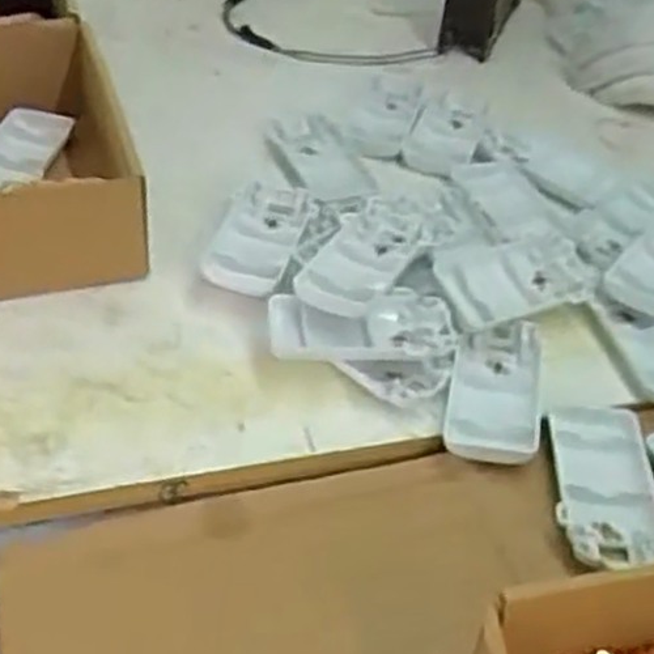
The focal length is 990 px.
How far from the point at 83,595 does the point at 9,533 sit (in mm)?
51

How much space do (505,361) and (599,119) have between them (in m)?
0.28

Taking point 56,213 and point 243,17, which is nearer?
point 56,213

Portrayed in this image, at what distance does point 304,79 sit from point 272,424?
13.61 inches

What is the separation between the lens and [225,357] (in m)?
0.52

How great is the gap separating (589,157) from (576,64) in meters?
0.10

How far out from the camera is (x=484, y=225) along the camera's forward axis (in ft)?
2.00

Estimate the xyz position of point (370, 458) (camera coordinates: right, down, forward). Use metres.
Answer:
(0.022, 0.066, 0.494)

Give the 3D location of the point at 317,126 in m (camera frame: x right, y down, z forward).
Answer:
(-0.007, -0.136, 0.674)

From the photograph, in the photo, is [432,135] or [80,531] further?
[432,135]

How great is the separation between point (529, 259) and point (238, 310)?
0.553ft

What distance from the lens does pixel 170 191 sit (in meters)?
0.65

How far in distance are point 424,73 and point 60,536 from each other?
18.43 inches

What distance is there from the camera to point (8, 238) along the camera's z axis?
0.51m

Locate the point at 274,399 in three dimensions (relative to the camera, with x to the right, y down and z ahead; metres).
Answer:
(-0.027, 0.037, 0.508)

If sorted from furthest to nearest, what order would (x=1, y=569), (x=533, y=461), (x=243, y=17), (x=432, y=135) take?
(x=243, y=17)
(x=432, y=135)
(x=533, y=461)
(x=1, y=569)

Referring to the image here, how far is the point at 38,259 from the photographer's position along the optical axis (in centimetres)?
51.9

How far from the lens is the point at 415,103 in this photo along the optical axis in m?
0.72

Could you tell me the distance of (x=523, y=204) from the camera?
2.073 feet

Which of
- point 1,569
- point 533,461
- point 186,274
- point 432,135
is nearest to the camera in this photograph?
point 1,569

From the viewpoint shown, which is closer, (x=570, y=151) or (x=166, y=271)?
(x=166, y=271)

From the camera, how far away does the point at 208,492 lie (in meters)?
0.48

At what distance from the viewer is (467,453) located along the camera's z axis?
49.2 centimetres
